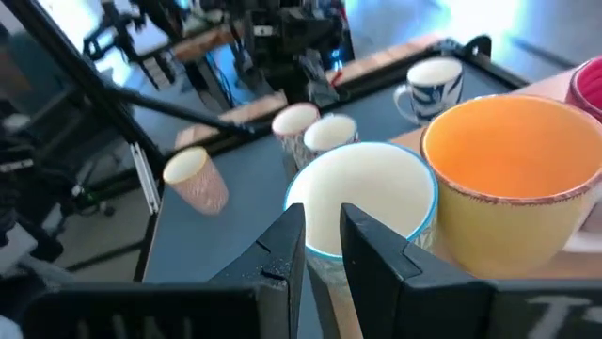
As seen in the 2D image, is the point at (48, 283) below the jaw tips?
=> yes
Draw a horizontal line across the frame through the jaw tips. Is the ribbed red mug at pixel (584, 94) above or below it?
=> above
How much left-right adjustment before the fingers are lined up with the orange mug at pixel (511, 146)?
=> right by 131 mm
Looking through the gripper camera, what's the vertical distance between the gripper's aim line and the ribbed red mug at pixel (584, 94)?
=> up by 33 mm
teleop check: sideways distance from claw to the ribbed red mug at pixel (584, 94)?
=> right by 166 mm
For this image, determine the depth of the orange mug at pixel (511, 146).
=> ~203 mm
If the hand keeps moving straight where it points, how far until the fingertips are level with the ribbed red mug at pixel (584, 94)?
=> ~98 mm
